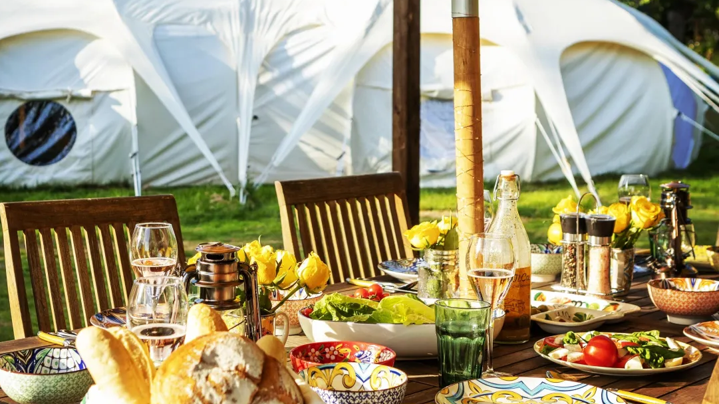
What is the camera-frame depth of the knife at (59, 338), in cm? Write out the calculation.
Edge pixels: (37, 336), (76, 339)
Physical size across the view ≈ 7.7 cm
Apparent size = √((76 - 37)² + (339 - 336)²) = 39 px
Focal length ≈ 940 px
Distance from the camera = focal length · physical size / apparent size = 940 · 7.7 / 39 = 185.6 cm
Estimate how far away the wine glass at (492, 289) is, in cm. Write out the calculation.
Edge pixels: (489, 234), (489, 376)
Physical size across the view ≈ 25.6 cm
Apparent size = 376 - 234 = 142 px
Distance from the camera = focal length · physical size / apparent size = 940 · 25.6 / 142 = 169.5 cm
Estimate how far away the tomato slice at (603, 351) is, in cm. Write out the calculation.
Edge pixels: (582, 351), (618, 351)
Physical size across the view ≈ 6.4 cm
Apparent size = 618 - 582 = 36 px
Distance from the camera = focal length · physical size / apparent size = 940 · 6.4 / 36 = 167.1 cm
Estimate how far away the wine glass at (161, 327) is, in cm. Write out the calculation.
Edge pixels: (156, 276), (156, 367)
Physical size across the view ≈ 14.3 cm
Apparent size = 367 - 276 = 91 px
Distance from the camera = focal length · physical size / apparent size = 940 · 14.3 / 91 = 147.7 cm
